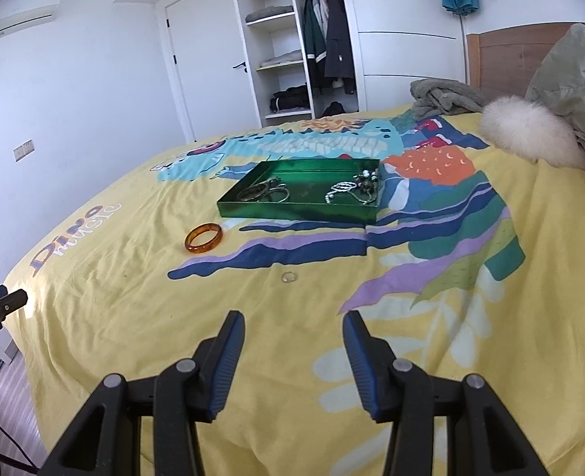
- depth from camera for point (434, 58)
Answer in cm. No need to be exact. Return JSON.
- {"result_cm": 111}
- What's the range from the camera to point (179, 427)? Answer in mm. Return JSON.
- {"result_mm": 48}
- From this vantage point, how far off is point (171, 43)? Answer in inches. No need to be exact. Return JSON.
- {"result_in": 74}
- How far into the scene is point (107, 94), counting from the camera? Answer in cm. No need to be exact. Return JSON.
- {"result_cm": 150}
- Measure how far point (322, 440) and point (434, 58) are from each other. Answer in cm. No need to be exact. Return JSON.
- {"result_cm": 180}
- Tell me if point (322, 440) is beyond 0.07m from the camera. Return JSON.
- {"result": true}
